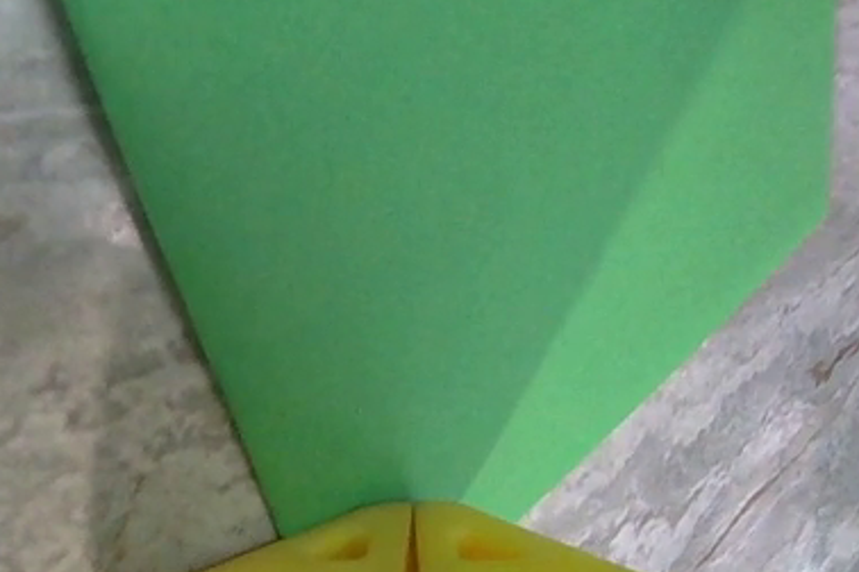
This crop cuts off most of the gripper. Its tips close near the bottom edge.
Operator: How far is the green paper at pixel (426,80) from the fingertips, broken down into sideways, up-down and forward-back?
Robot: 2 millimetres right, then 49 millimetres up, then 5 millimetres forward
